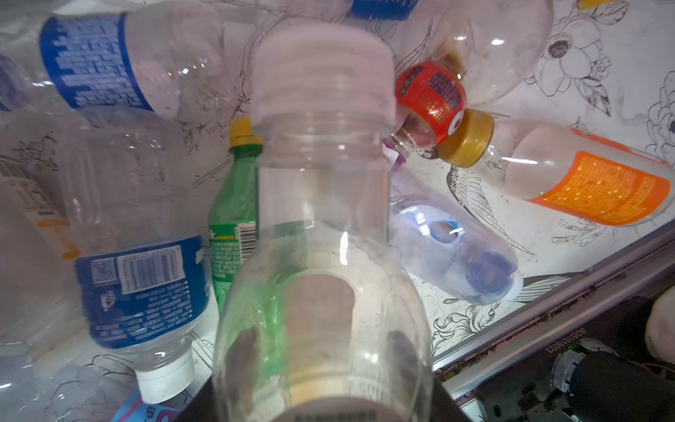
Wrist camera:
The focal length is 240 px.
the point at (502, 129) camera depth (millimeters)	187
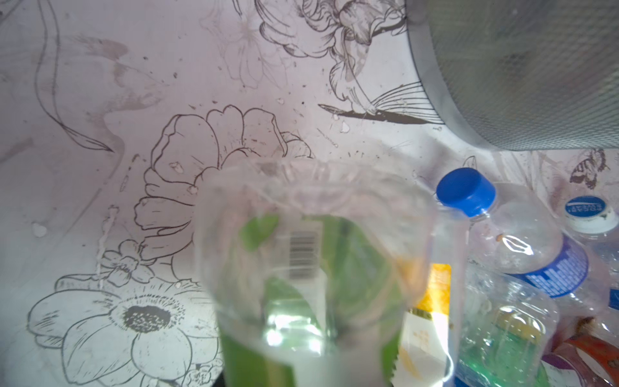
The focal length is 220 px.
the point at (456, 129) camera depth (millimeters)	178
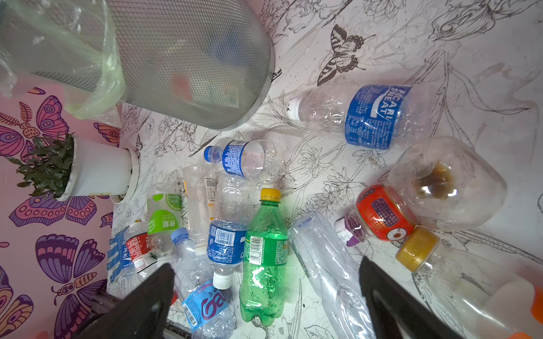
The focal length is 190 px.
the blue label at (367, 117) camera depth (millimeters)	200
